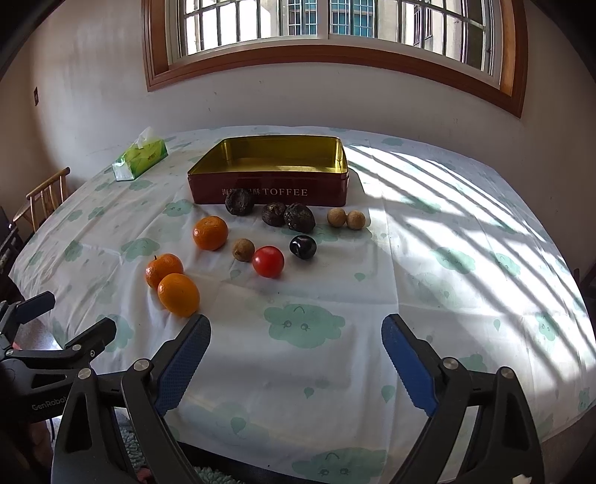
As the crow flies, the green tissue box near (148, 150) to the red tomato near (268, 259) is forty-nine centimetres.
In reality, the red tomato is three centimetres wide.
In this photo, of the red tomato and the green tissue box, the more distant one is the green tissue box.
